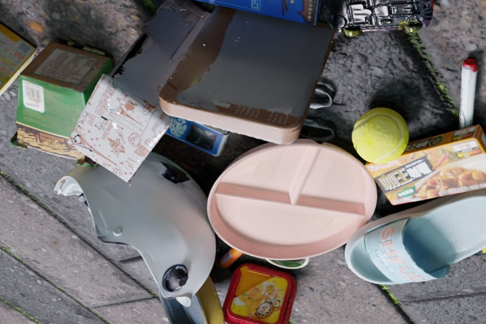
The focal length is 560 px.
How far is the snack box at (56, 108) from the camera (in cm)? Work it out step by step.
Endpoints: (72, 46), (45, 152)
True size ≈ 13.7 cm
Size in the image = √((72 − 45)² + (152 − 46)²) = 109 px
Distance = focal length × true size / size in the image = 560 × 13.7 / 109 = 70.4 cm
